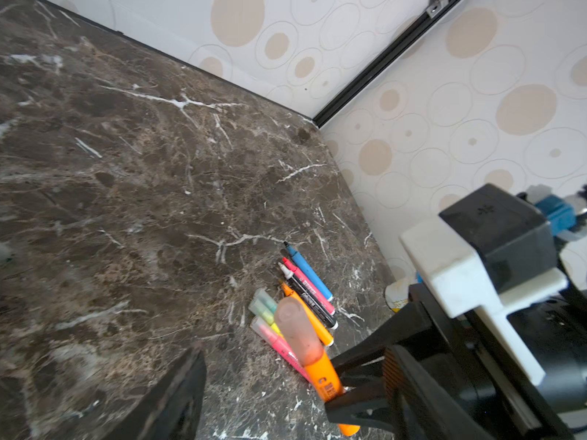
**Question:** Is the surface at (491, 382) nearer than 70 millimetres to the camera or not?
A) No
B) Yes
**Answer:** A

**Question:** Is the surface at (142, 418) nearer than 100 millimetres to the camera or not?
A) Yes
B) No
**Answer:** A

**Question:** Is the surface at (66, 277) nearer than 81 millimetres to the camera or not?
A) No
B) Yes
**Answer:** A

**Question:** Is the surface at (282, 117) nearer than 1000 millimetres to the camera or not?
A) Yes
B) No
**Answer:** A

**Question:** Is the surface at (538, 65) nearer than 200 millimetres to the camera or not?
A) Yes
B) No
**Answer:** B

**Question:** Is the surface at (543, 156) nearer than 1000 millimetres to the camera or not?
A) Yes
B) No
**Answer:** A

